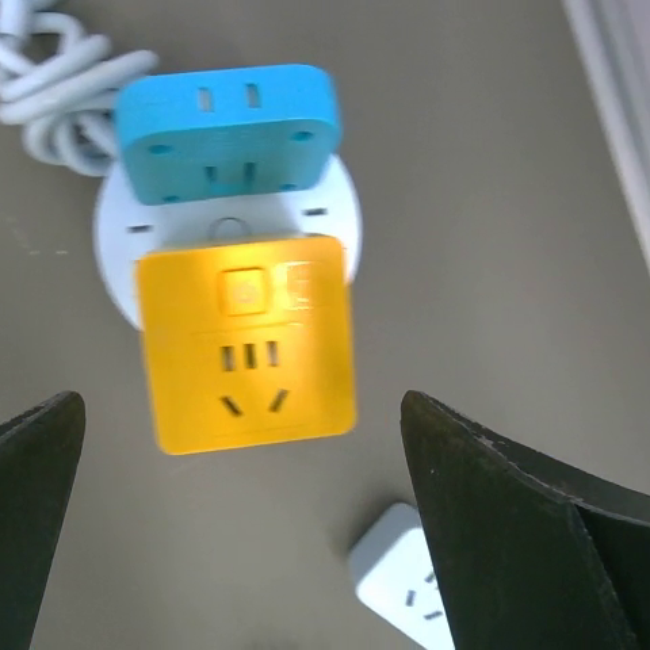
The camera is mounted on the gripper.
> How far do the arm's fingertips sit from the blue plug located at (x=234, y=132) in m? Round it.
0.07
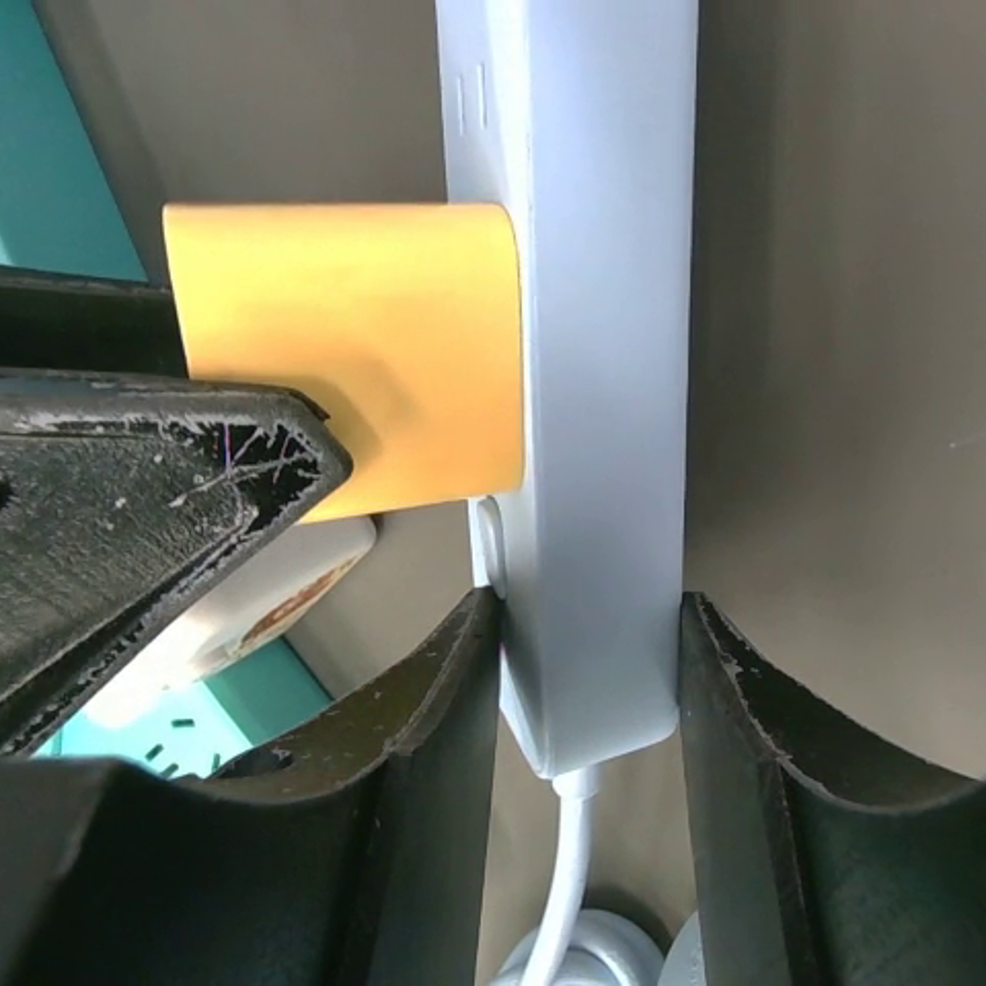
> How far do the arm's fingertips sit from the white power strip located at (x=565, y=93) in m? Round it.
0.09
